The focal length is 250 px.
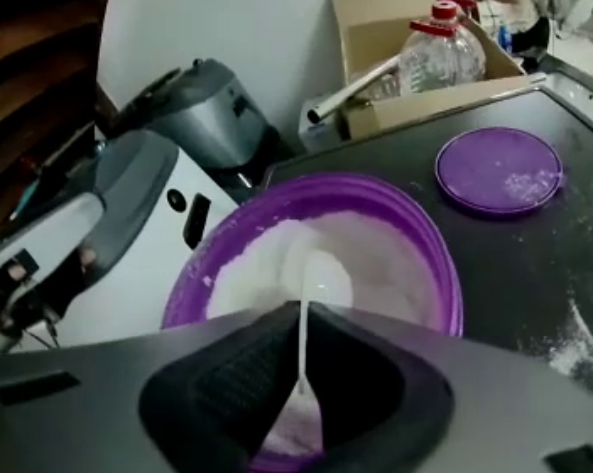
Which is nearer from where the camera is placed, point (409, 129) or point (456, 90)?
point (409, 129)

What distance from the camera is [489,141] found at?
0.29 m

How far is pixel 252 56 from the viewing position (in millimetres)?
1079

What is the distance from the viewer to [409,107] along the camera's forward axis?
528 mm

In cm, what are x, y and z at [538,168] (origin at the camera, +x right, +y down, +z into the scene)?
(29.9, -6.9, 23.3)

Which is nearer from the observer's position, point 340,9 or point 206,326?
point 206,326

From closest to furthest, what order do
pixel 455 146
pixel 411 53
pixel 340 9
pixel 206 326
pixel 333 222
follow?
pixel 206 326, pixel 333 222, pixel 455 146, pixel 411 53, pixel 340 9

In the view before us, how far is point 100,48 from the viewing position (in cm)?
97.9

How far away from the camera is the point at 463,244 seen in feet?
0.83

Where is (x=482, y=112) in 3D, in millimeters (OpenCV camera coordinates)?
(319, -198, 337)

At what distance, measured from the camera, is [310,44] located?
1.02m

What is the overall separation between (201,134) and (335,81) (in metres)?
0.78

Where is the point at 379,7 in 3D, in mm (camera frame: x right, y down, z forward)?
(347, -935, 759)

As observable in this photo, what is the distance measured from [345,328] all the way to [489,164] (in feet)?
1.05

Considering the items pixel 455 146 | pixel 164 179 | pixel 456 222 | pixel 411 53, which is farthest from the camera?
pixel 411 53

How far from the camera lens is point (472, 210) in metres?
0.26

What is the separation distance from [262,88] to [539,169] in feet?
4.33

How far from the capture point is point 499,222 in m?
0.24

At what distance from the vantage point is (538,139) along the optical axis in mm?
250

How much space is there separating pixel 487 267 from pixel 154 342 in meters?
0.28

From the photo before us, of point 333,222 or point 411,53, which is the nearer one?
point 333,222

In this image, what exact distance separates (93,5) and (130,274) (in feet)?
4.86

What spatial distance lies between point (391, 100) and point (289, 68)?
32.79 inches
